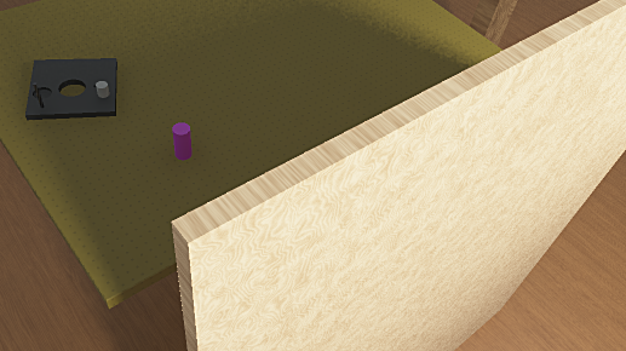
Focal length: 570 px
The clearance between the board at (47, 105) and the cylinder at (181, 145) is 16.0 cm.
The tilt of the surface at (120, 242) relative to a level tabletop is 0°.
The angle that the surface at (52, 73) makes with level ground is 0°.
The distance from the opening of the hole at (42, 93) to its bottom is 0.6 cm.
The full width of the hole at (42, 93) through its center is 3.7 cm.
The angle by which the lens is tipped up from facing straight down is 41°.
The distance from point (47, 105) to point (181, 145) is 30.4 cm.
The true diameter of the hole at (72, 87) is 5.4 cm.
